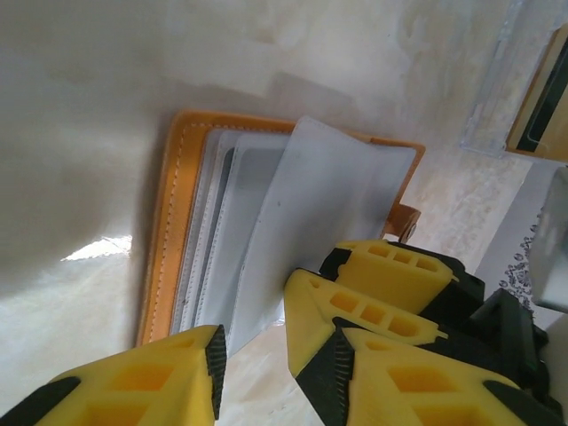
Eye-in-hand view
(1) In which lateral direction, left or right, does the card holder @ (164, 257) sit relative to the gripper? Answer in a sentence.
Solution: With the gripper as reference, the card holder @ (164, 257) sits to the left.
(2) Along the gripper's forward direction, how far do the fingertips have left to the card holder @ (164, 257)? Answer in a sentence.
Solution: Only counting the approach direction, the card holder @ (164, 257) is forward of the fingertip plane by 1 inch.
